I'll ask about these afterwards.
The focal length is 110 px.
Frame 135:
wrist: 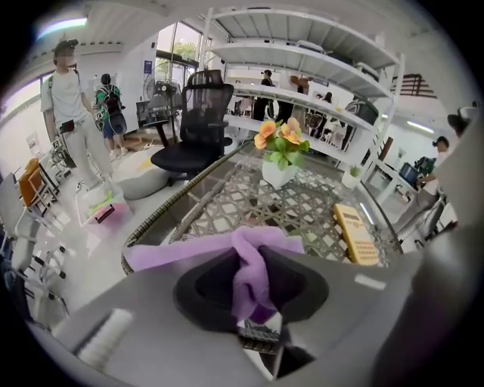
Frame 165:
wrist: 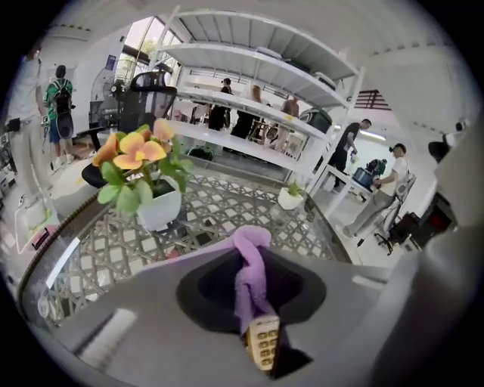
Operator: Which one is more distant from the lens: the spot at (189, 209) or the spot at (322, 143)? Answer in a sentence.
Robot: Looking at the spot at (189, 209) and the spot at (322, 143), the one further back is the spot at (322, 143).
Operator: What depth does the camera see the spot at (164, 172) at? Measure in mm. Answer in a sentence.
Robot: The photo places the spot at (164, 172) at a depth of 116 mm.
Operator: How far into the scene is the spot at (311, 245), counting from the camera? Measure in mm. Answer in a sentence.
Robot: The spot at (311, 245) lies at roughly 237 mm from the camera.
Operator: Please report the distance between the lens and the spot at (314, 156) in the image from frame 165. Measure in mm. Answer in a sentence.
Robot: Measured from the camera, the spot at (314, 156) in the image from frame 165 is 1353 mm away.
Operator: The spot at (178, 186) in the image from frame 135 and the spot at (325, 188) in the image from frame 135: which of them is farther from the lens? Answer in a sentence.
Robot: As for the spot at (178, 186) in the image from frame 135 and the spot at (325, 188) in the image from frame 135, the farther away is the spot at (178, 186) in the image from frame 135.
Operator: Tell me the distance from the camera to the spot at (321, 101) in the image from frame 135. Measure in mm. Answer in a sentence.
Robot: From the look of it, the spot at (321, 101) in the image from frame 135 is 695 mm from the camera.
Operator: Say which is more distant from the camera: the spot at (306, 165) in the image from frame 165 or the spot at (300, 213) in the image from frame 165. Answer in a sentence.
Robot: Comparing how far the spot at (306, 165) in the image from frame 165 and the spot at (300, 213) in the image from frame 165 are from the camera, the farther is the spot at (306, 165) in the image from frame 165.
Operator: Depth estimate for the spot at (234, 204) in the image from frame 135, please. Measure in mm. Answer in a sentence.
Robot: The estimated depth of the spot at (234, 204) in the image from frame 135 from the camera is 229 mm.
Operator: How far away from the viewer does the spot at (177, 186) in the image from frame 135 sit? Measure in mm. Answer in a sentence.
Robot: Looking through the camera, the spot at (177, 186) in the image from frame 135 is about 1154 mm away.
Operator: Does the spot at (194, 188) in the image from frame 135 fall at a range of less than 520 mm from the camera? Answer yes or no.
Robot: Yes
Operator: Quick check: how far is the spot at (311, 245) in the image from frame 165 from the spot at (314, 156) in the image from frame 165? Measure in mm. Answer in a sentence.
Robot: The direct distance between the spot at (311, 245) in the image from frame 165 and the spot at (314, 156) in the image from frame 165 works out to 1493 mm.
